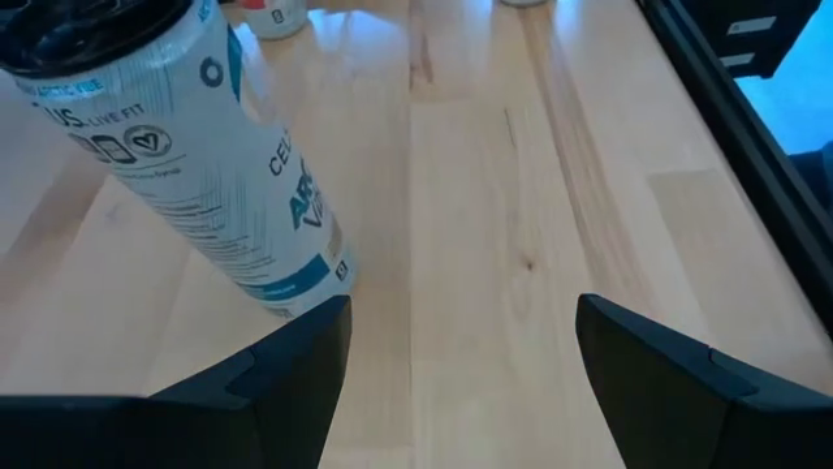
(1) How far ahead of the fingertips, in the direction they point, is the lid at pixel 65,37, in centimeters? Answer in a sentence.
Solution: Ignoring sideways offset, the lid at pixel 65,37 is ahead of the fingertips along the approach axis by 1.7 cm.
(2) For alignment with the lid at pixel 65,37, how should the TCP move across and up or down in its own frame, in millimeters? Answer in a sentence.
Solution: The in-plane displacement from the gripper axis to the lid at pixel 65,37 amounts to 97 mm to the left and 67 mm up.
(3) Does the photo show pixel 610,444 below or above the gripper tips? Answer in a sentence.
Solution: In the photo, pixel 610,444 is below the gripper tips.
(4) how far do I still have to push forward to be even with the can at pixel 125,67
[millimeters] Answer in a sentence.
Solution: The fingertips would draw level with the can at pixel 125,67 after a forward move of 16 mm.
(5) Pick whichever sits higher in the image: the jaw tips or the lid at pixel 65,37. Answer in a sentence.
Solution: In the image, the lid at pixel 65,37 appears higher than the jaw tips.
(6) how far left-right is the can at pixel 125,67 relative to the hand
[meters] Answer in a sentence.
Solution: Lining my fingers up with the can at pixel 125,67 takes a sideways move of 0.084 m to the left.
